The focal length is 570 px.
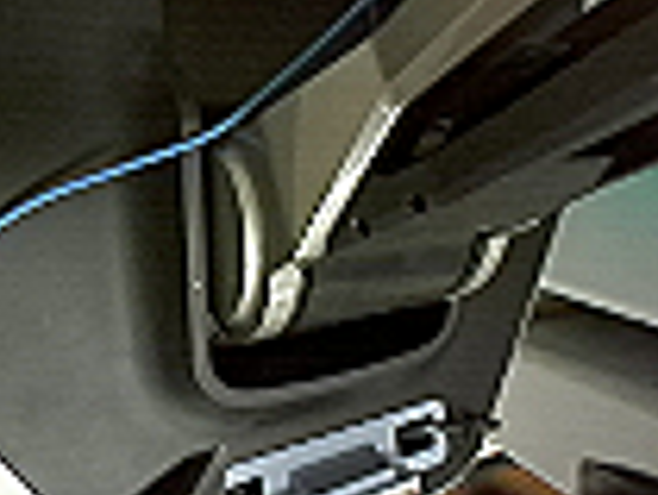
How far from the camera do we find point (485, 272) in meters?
0.382

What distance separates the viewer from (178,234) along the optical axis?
1.052ft

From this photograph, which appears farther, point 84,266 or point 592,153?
point 84,266

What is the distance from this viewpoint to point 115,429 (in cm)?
32.9

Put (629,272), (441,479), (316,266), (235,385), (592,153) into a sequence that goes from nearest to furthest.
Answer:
(592,153)
(316,266)
(235,385)
(441,479)
(629,272)

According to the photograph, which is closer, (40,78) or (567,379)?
(40,78)

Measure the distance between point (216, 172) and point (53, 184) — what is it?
8.9cm

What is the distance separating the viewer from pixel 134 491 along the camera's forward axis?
1.116 feet

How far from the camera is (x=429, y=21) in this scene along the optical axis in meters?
0.198

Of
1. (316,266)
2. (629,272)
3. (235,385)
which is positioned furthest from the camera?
(629,272)

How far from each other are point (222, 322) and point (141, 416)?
8.0 centimetres

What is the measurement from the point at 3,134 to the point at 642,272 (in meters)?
0.704

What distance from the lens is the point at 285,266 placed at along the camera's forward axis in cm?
28.0

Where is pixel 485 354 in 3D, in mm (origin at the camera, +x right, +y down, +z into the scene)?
(134, 92, 500)

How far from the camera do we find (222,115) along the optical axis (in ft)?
1.227

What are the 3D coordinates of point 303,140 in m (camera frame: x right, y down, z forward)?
(-0.012, -0.049, 0.258)

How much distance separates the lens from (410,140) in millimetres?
244

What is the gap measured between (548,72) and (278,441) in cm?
29.2

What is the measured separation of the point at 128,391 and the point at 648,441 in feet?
2.207

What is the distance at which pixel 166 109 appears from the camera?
1.060ft

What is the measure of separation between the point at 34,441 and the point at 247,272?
0.507ft

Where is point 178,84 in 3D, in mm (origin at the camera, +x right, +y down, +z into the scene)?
(-81, -88, 299)
